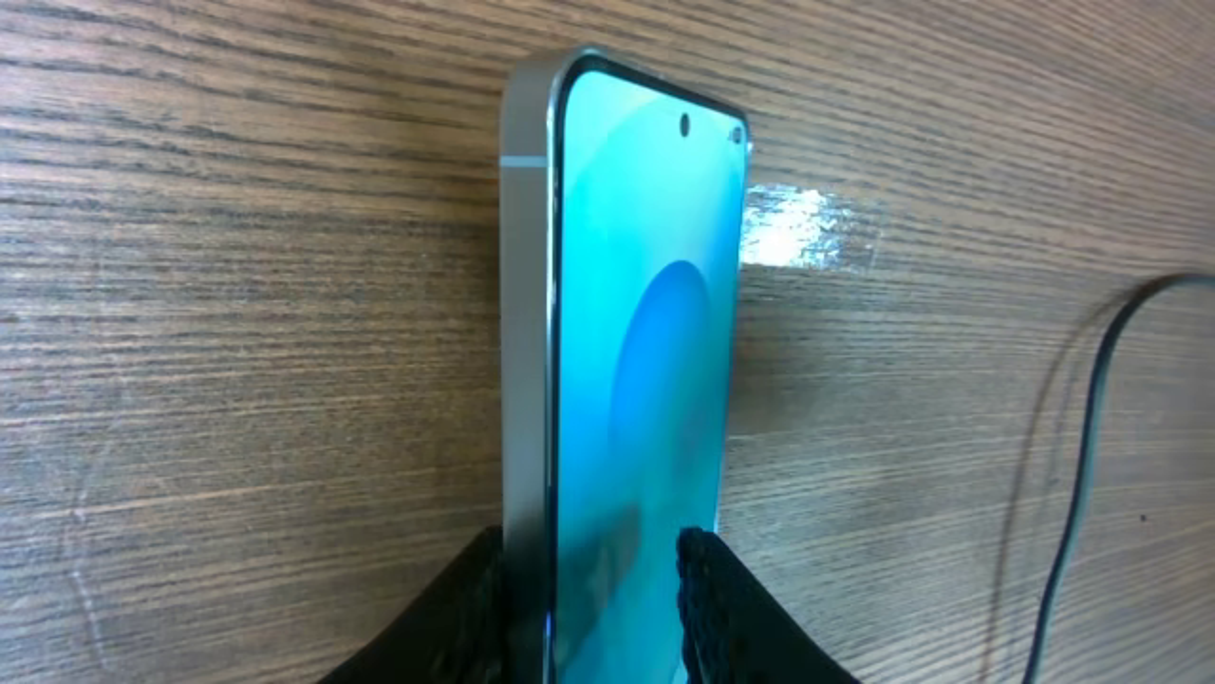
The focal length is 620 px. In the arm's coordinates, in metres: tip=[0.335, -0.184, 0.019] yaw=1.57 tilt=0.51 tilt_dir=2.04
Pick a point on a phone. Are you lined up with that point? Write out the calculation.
Phone: at (627, 149)
Where the gripper would land: (602, 561)
Gap right in the picture: about 0.002 m
Gap up in the picture: about 0.061 m
Picture right, in the arm's axes = (cos(yaw), sin(yaw)) = (cos(1.57), sin(1.57)) = (0.001, 1.000)
Picture up, in the arm's axes = (-sin(yaw), cos(yaw)) = (-1.000, 0.001)
Move = gap right * picture right + gap up * picture up = 0.002 * (0.001, 1.000) + 0.061 * (-1.000, 0.001) = (-0.061, 0.002) m
New position = tip + move = (0.335, -0.184) + (-0.061, 0.002) = (0.274, -0.182) m
Distance to move = sqrt((-0.061)^2 + 0.002^2) = 0.061 m
Lined up (within 0.02 m)? 0.061 >= 0.02, so no
